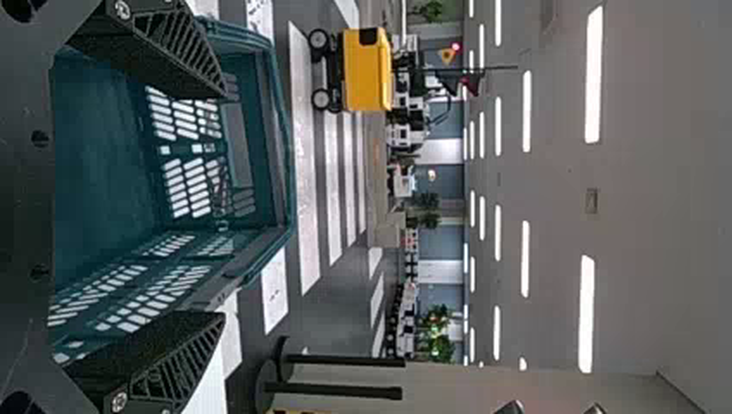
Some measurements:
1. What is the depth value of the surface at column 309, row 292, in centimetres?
The camera sees the surface at column 309, row 292 at a depth of 338.1 centimetres.
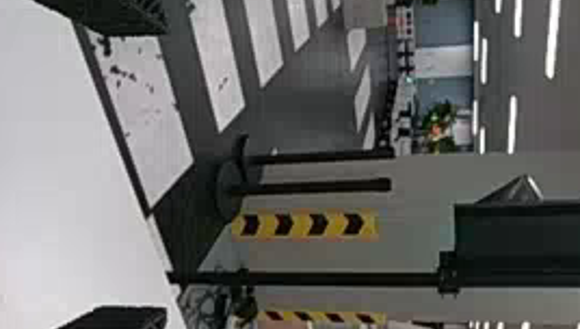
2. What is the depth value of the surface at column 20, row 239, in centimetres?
The camera sees the surface at column 20, row 239 at a depth of 42.6 centimetres.
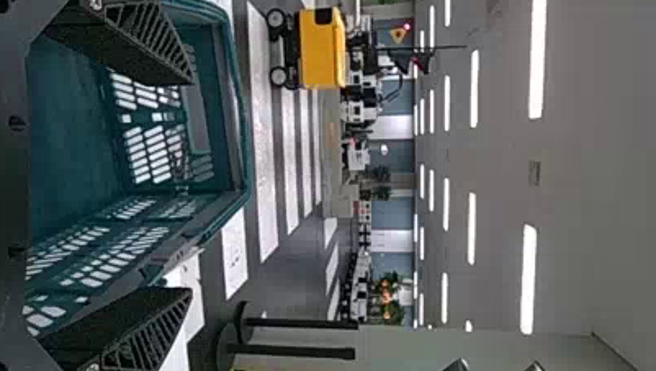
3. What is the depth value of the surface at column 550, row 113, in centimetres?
The camera sees the surface at column 550, row 113 at a depth of 339.7 centimetres.
